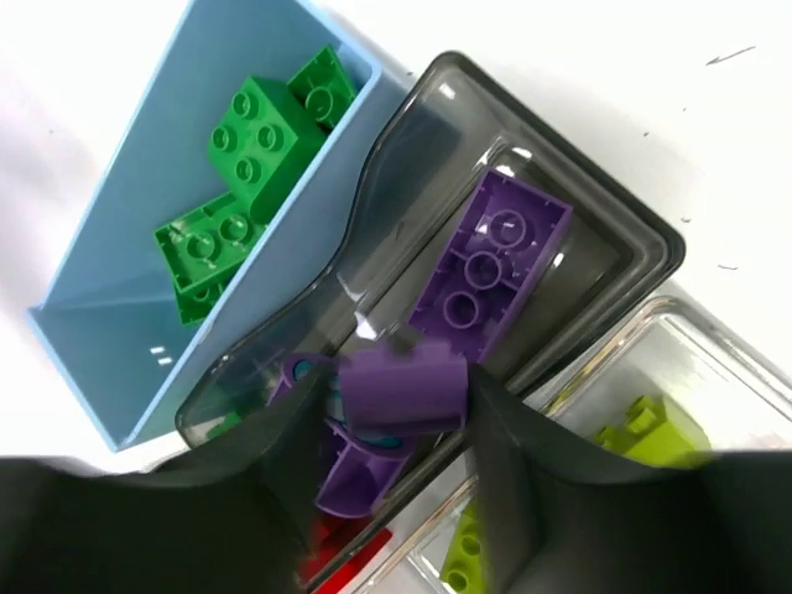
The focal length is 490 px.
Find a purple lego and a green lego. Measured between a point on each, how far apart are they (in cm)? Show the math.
Purple lego: pixel (499, 253), depth ≈ 16.5 cm
Green lego: pixel (323, 87), depth ≈ 18.5 cm
Gap in the image plane ≈ 9.1 cm
Depth gap = 18.5 - 16.5 = 2.0 cm
Straight-line distance = √(gap in the image plane² + depth gap²) = √(9.1² + 2.0²) = 9.3 cm
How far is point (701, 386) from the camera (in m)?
0.163
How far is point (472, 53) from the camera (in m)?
0.188
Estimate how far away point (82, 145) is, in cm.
29.1
